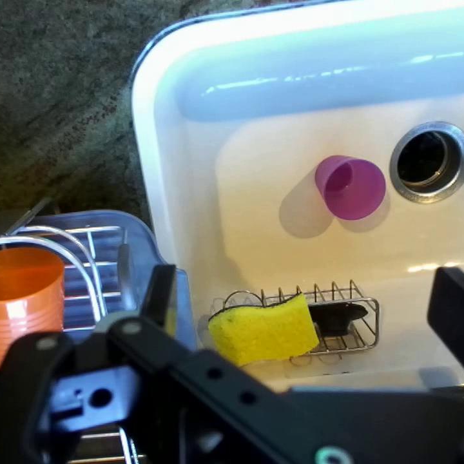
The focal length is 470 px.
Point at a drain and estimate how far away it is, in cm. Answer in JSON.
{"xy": [431, 162], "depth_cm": 67.1}
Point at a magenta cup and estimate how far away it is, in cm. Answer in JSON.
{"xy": [348, 176], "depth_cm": 66.0}
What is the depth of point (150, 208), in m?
0.45
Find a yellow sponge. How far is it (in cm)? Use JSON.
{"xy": [256, 332], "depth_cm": 55.6}
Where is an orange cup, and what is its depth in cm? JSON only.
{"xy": [10, 282], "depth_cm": 35.0}
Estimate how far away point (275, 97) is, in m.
0.62
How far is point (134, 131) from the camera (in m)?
0.42
